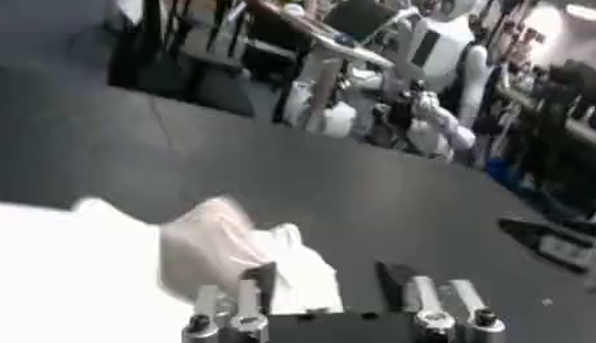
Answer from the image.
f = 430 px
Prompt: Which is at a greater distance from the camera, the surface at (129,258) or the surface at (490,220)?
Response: the surface at (490,220)

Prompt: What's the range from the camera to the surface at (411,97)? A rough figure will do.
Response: approximately 165 cm

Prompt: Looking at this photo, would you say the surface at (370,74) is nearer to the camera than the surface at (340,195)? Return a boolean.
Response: false

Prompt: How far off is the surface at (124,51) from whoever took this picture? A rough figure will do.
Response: approximately 160 cm

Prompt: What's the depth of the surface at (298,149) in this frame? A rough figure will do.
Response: approximately 55 cm

